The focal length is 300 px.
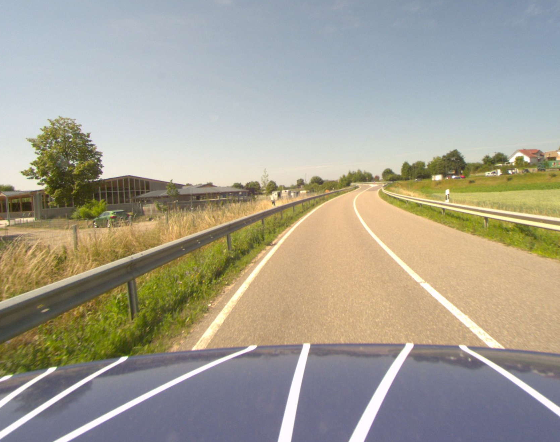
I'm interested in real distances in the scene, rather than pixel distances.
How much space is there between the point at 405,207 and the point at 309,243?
12.9 m

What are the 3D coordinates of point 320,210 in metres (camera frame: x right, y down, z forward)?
(3.00, -0.74, 21.28)

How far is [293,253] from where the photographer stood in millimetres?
8001

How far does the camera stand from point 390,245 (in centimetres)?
853

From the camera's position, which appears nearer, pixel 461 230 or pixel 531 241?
pixel 531 241

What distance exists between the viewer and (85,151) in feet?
151

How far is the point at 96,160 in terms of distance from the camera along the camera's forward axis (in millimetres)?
47395

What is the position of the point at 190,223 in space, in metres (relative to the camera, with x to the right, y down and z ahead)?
(-4.58, 0.10, 16.57)

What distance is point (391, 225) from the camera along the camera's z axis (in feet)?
41.9

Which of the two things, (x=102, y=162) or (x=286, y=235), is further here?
(x=102, y=162)

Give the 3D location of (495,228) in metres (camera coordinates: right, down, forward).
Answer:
(7.42, 0.27, 9.81)

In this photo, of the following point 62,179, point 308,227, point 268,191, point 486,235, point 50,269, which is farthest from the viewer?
point 62,179

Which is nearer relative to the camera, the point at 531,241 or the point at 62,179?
the point at 531,241

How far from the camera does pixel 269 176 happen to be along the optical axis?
116 feet

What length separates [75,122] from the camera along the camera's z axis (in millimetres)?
45702

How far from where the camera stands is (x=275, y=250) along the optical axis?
8.50 m

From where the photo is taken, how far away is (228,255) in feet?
26.6

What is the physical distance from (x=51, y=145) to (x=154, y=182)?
25.6 meters

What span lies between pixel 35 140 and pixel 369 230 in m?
50.6

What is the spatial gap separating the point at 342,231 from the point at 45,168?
153ft

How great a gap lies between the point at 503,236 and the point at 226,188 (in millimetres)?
44418

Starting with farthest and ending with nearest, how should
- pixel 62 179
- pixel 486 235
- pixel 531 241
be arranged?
pixel 62 179, pixel 486 235, pixel 531 241

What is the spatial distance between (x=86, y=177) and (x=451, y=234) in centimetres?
4807
